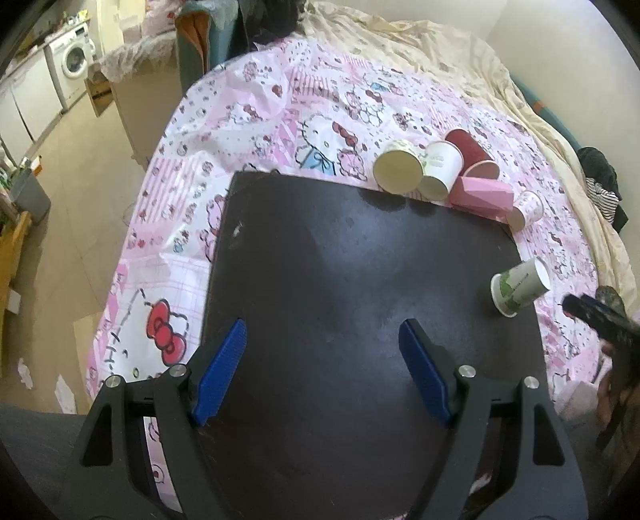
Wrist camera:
How far does the spot at pixel x=320, y=181 lie from the point of view of this shot? A rough figure will do.
310 mm
How far does the pink faceted box at x=482, y=195 lie from the point of view of this shot? A rough figure will do.
337 mm
How far does the spot at pixel x=302, y=159 lie from the point of view of this shot? A rough figure will do.
319 mm
How far does the spot at pixel x=282, y=157 lie from the point of view of this shot? A rough figure will do.
309 mm
How far does the spot at pixel x=376, y=408 lie from the point of view of this shot? A rough figure will do.
198 mm
How far does the spot at pixel x=374, y=313 lie from the point of view of this shot? A rough figure will do.
243 mm
What's the spatial distance between the spot at pixel x=282, y=157 and the pink faceted box at x=482, y=195? A rough figure will do.
323 mm
